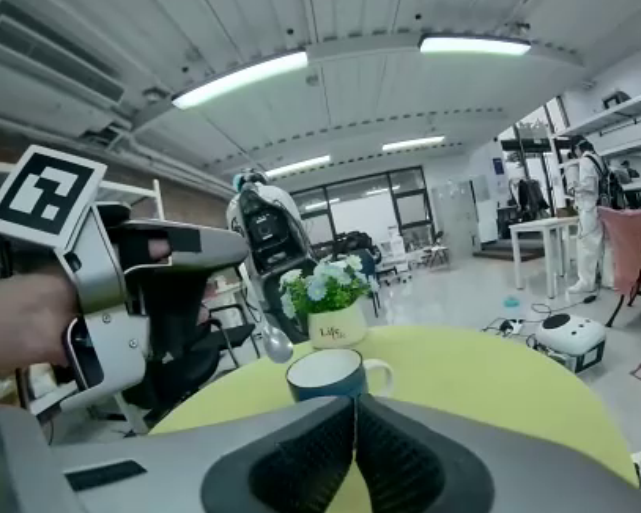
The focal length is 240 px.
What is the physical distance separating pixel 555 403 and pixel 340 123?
4.357 meters

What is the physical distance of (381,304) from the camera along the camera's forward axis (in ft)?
10.736

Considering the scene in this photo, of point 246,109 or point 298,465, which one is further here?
point 246,109

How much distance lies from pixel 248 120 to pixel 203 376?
3198 mm

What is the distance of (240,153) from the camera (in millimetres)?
3993

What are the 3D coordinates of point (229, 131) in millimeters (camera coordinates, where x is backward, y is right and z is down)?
(-3267, -1355, -1825)

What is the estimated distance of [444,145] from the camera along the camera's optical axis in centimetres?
427.2

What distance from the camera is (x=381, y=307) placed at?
3.143 metres

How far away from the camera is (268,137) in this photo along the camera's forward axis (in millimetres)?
3776

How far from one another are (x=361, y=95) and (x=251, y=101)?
4.931 feet

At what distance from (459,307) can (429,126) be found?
3490mm

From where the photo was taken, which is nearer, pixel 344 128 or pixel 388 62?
pixel 388 62

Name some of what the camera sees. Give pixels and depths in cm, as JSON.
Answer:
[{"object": "cup", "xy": [326, 375], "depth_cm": 21.1}]

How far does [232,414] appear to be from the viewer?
0.317 m

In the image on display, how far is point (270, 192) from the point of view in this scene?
121.5cm

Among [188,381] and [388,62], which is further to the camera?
[388,62]

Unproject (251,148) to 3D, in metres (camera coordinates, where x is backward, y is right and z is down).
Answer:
(-3.982, -1.220, -1.866)

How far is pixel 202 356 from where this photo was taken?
1530mm
